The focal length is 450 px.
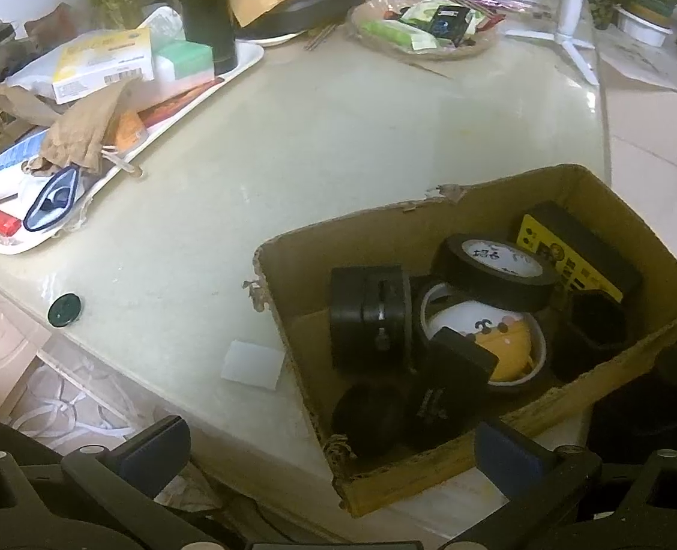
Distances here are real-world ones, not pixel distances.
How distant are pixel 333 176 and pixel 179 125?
0.205 meters

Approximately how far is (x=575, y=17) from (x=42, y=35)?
96.5 centimetres

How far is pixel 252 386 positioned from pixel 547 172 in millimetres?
239

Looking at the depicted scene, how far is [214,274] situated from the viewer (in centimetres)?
32.4

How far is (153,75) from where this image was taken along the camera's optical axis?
1.352 ft

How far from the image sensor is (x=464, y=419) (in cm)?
20.5

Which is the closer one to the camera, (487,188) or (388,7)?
(487,188)

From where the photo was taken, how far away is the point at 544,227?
26.2cm

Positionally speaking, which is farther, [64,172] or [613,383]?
[64,172]

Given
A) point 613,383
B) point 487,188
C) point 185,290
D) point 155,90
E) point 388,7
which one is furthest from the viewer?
point 388,7

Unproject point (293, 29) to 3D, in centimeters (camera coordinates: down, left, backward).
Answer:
(-36.1, 6.3, -58.0)

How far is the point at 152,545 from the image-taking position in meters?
0.057

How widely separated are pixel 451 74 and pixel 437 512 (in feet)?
1.682

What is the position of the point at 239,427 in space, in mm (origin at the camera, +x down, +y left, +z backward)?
(88, 58, -246)

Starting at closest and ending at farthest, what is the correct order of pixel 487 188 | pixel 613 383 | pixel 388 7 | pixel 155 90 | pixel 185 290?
pixel 613 383, pixel 487 188, pixel 185 290, pixel 155 90, pixel 388 7

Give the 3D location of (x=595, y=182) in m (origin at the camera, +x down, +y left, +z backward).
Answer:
(-0.067, -0.177, -0.268)

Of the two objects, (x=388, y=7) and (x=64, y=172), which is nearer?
(x=64, y=172)

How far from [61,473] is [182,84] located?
1.625 ft

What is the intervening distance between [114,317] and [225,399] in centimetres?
11.5

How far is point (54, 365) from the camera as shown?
0.656m

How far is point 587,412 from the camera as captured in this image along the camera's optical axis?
0.237 metres

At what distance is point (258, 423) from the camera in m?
0.248

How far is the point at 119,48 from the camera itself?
0.406 metres
